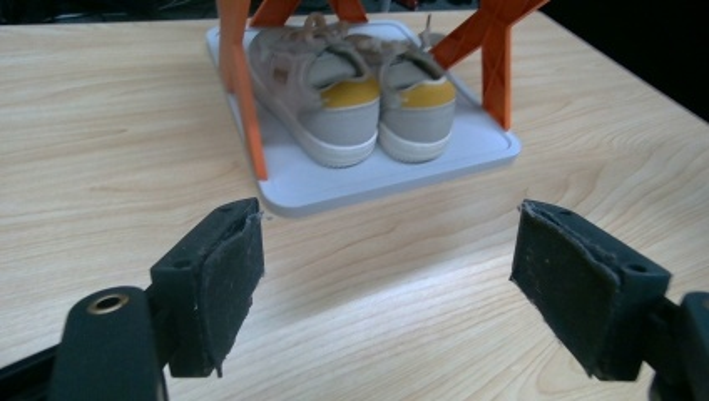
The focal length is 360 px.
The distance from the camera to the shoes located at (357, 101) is 255 millimetres.
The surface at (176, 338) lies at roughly 68 millimetres from the camera.
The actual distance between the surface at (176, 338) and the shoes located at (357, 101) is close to 213 millimetres.
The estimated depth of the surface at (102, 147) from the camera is 272 millimetres.
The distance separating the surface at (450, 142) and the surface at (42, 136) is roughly 325 millimetres.
